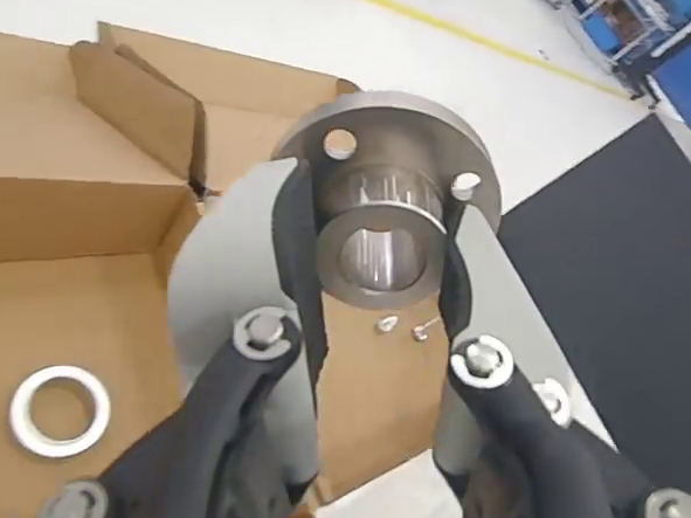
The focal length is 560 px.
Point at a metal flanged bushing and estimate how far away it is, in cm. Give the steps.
Location: (388, 157)
Opposite edges: (316, 223), (489, 158)
Span in pixels = √((489 - 316)² + (223 - 158)²) = 185 px
Real span ≈ 4.4 cm
Depth = focal length · real span / span in pixels = 560 · 4.4 / 185 = 13.3 cm
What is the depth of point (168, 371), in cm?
36.0
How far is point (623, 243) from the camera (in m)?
1.21
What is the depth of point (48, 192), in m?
0.32
